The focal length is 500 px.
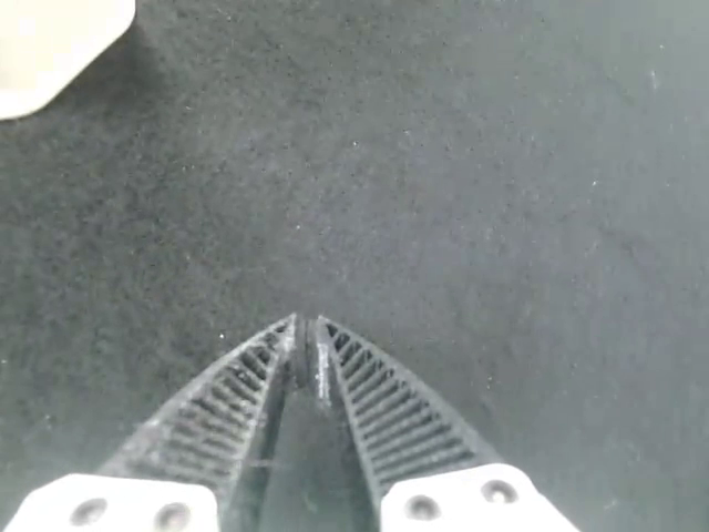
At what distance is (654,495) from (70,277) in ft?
0.75

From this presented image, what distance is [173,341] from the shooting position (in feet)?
0.50

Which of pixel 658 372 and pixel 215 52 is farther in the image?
pixel 658 372

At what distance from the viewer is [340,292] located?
0.572 feet

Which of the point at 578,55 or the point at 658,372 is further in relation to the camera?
the point at 578,55

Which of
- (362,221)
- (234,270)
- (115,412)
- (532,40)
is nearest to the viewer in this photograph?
(115,412)

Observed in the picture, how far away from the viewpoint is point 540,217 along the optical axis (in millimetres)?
218

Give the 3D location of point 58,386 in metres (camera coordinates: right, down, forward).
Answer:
(-0.079, 0.035, 0.138)

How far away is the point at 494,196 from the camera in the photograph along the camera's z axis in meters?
0.21

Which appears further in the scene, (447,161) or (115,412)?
(447,161)

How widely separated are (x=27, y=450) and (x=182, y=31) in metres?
0.14

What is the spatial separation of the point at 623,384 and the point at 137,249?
195 millimetres

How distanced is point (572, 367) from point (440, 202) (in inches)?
3.35

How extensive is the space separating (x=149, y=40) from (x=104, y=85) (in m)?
0.02

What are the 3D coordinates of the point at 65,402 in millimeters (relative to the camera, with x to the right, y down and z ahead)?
(-77, 39, 137)

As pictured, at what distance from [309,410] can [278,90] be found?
0.11 meters

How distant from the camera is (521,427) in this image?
0.615ft

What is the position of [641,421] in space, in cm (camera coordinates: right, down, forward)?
(12.2, 6.7, 20.9)

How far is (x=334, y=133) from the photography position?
19.0cm

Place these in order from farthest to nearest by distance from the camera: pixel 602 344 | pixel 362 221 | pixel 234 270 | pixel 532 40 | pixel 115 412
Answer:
pixel 532 40 → pixel 602 344 → pixel 362 221 → pixel 234 270 → pixel 115 412

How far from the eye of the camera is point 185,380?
149 mm

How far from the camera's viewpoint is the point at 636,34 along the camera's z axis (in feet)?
0.91

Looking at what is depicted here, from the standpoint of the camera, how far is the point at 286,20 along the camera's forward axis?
0.20 meters
